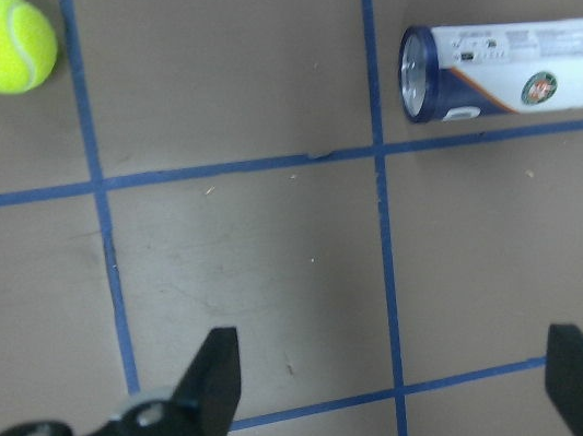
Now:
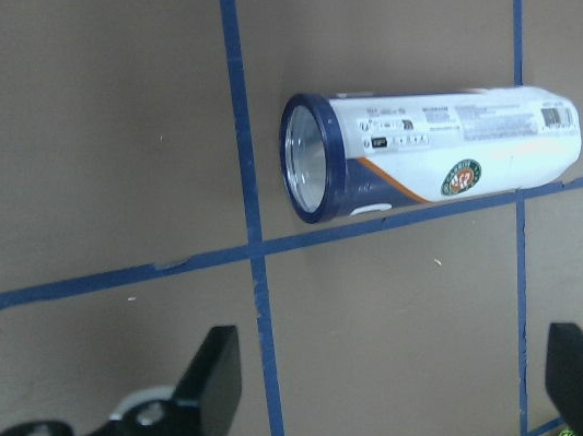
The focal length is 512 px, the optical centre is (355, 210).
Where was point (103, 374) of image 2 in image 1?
[273, 227]
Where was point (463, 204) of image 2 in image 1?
[557, 125]
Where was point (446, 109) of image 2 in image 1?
[527, 32]
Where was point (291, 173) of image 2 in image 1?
[405, 89]
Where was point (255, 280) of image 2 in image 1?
[377, 173]
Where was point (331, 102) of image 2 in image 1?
[432, 29]
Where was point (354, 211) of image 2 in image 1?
[448, 113]
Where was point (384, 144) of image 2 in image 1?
[471, 58]
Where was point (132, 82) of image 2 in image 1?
[297, 25]
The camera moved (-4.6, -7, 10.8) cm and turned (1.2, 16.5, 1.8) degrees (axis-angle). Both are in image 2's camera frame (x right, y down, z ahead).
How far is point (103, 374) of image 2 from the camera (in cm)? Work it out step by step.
In image 1: (273, 227)
Lens distortion: small
Corrected for the turn = (273, 227) rotated by (-1.2, -16.5, -1.8) degrees = (110, 245)
Disparity in y = 245 − 374 = -129 px
Pixels from centre = 245 − 210 = 35 px
Depth = (focal length × move down − pixels from centre × move ahead) / disparity = (512 × (-7) − 35 × 10.8) / (-129) = (-3584 − 378) / (-129) = -3962 / (-129) = 30.7 cm
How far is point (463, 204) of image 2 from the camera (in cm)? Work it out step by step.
In image 1: (557, 125)
Lens distortion: small
Corrected for the turn = (557, 125) rotated by (-1.2, -16.5, -1.8) degrees = (397, 138)
Disparity in x = 397 − 463 = -66 px
Pixels from centre = 397 − 355 = 42 px
Depth = (focal length × move right − pixels from centre × move ahead) / disparity = (512 × (-4.6) − 42 × 10.8) / (-66) = (-2355.2 − 453.6) / (-66) = -2808.8 / (-66) = 42.6 cm
